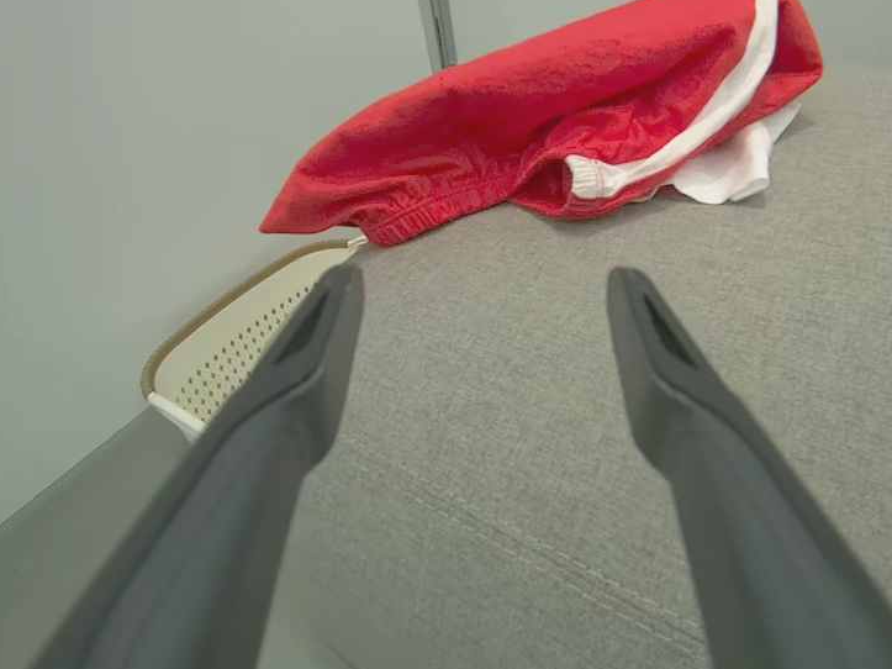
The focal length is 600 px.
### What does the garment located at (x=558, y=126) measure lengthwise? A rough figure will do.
I make the garment located at (x=558, y=126) about 34 cm.

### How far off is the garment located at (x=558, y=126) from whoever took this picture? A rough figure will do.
About 36 cm from the camera.

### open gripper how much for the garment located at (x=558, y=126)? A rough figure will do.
I'd put it at 11 cm.

